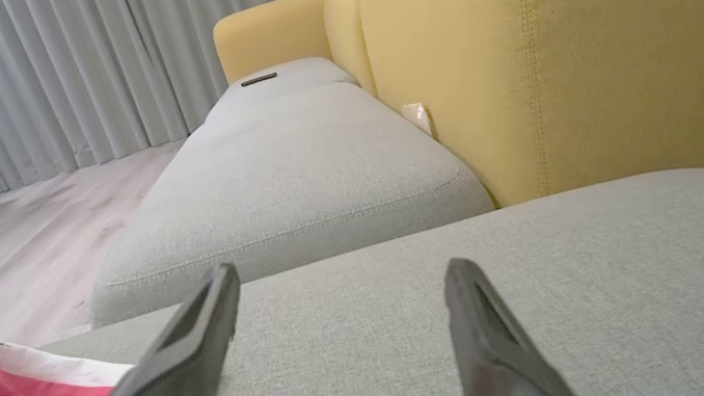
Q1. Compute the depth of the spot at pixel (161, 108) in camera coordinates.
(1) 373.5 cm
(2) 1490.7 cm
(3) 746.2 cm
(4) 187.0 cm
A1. 1

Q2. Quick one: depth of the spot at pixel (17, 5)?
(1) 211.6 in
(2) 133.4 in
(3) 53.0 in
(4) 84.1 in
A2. 2

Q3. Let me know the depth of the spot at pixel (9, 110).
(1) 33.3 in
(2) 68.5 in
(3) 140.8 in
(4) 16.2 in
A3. 3

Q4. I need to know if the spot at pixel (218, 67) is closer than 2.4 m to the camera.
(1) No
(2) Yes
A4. 1

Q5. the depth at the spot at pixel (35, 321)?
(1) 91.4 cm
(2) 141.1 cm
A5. 2

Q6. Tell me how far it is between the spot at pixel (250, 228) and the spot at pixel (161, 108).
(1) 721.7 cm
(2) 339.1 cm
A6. 2

